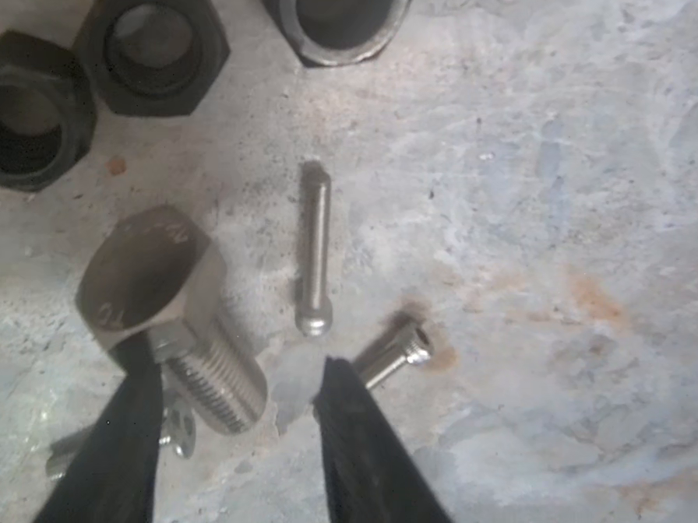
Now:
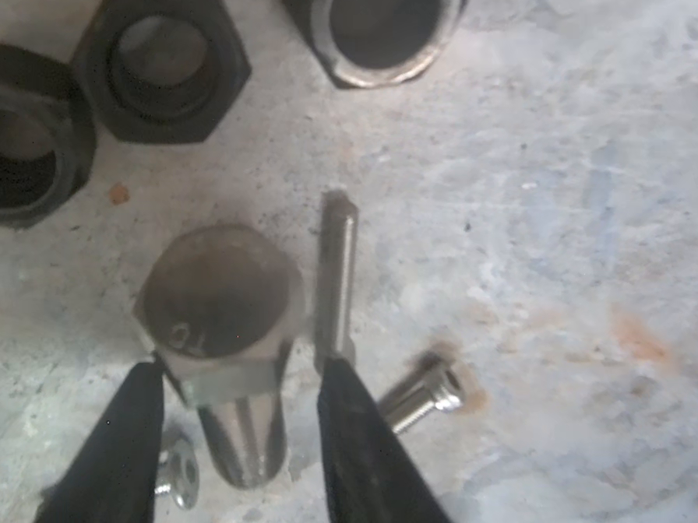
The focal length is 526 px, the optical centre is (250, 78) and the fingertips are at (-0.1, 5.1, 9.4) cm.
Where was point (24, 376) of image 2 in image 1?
[33, 334]
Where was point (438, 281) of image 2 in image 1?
[406, 245]
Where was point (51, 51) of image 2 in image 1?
[56, 37]
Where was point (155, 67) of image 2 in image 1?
[147, 50]
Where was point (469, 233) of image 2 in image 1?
[433, 201]
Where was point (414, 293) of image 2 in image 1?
[385, 257]
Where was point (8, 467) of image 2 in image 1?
[18, 420]
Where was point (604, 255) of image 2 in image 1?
[558, 220]
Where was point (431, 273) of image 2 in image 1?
[400, 238]
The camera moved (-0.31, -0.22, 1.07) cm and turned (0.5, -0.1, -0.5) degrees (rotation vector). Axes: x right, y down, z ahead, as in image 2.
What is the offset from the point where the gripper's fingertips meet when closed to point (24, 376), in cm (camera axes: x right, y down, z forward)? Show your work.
Match in image 1: (33, 334)
Lens distortion: small
Corrected for the turn = (33, 334) rotated by (-0.5, 0.1, 0.5) degrees = (31, 338)
Shift in y = 338 − 376 = -38 px
Pixels from centre = 338 − 78 = 260 px
Depth = (focal length × move down − pixels from centre × move ahead) / shift = (526 × (-0.22) − 260 × 1.07) / (-38) = (-115.72 − 278.2) / (-38) = -393.92 / (-38) = 10.4 cm
Right of the camera ≈ -4.5 cm
Down from the camera ≈ 5.5 cm
Offset = (right, down, depth) − fingertips = (-4.5, 5.5, 10.4) − (-0.1, 5.1, 9.4) = (-4.4, 0.4, 1.0) cm
Between the fingers? maybe
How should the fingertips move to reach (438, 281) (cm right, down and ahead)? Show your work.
Match in image 1: (406, 245)
Lens distortion: small
Corrected for the turn = (406, 245) rotated by (-0.5, 0.1, 0.5) degrees = (406, 252)
Shift in x = 406 − 438 = -32 px
Pixels from centre = 406 − 250 = 156 px
Depth = (focal length × move right − pixels from centre × move ahead) / shift = (526 × (-0.31) − 156 × 1.07) / (-32) = (-163.06 − 166.92) / (-32) = -329.98 / (-32) = 10.3 cm
Right of the camera ≈ 3.7 cm
Down from the camera ≈ 3.7 cm
Offset = (right, down, depth) − fingertips = (3.7, 3.7, 10.3) − (-0.1, 5.1, 9.4) = (3.8, -1.4, 0.9) cm
Between the fingers? maybe
